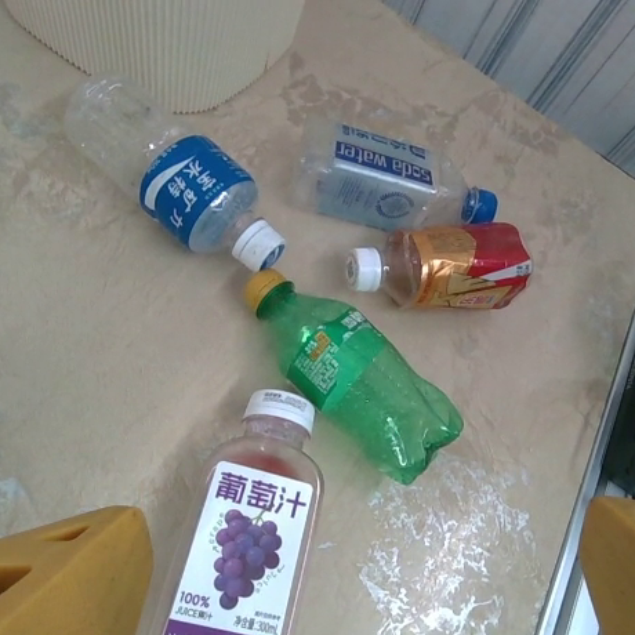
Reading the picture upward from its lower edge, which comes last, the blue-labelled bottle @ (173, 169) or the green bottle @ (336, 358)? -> The blue-labelled bottle
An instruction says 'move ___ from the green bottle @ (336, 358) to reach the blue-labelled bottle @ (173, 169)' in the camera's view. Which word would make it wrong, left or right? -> Right
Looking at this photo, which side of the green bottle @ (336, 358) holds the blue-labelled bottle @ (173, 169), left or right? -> Left
